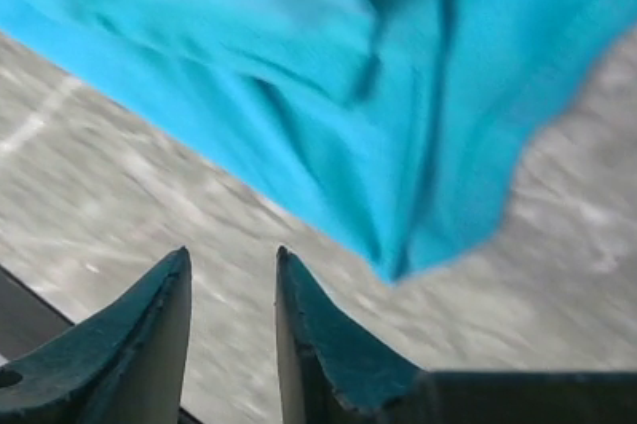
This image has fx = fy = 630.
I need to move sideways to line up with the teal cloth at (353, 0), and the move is 0.030 m right.
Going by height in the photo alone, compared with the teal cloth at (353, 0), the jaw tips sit lower.
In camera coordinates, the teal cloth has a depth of 0.156 m.
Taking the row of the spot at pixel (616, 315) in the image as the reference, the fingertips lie above it.
